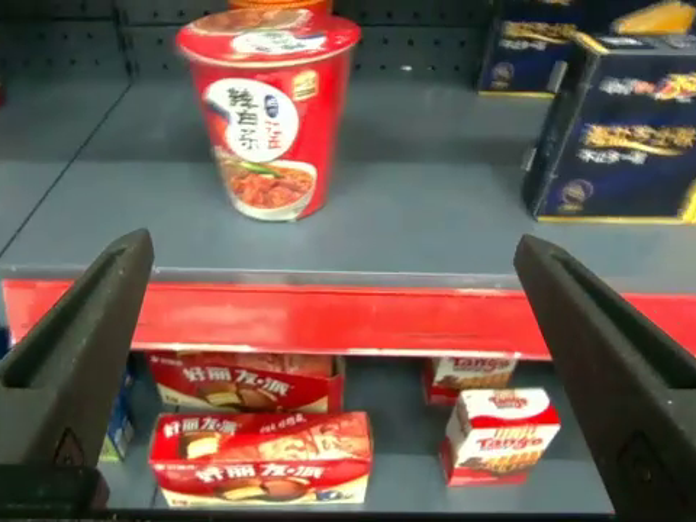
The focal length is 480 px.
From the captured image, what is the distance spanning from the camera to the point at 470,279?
0.291 m

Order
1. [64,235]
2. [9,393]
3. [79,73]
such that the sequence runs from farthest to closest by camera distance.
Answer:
[79,73] > [64,235] > [9,393]

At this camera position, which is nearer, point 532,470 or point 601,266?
point 601,266

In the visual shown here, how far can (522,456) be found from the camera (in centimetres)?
59.2

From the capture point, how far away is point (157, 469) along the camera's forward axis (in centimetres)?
51.5

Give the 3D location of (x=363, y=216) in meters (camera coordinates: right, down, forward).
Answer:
(0.010, -0.030, 0.328)

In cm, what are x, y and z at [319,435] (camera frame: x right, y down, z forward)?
(-3.4, 20.2, 54.6)

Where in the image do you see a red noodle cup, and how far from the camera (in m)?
(267, 109), 0.271 m

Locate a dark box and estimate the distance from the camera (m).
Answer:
[654, 123], 0.290 m

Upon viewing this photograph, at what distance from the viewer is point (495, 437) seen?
0.564 m

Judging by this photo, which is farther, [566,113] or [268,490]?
[268,490]

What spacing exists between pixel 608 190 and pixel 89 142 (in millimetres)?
393

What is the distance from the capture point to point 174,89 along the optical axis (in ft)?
1.522

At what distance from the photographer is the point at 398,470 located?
0.628 metres

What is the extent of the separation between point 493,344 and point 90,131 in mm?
366

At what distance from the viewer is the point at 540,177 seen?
324mm

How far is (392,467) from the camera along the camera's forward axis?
24.81 inches

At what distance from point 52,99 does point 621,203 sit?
1.617 ft

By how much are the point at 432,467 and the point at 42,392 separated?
0.639 m
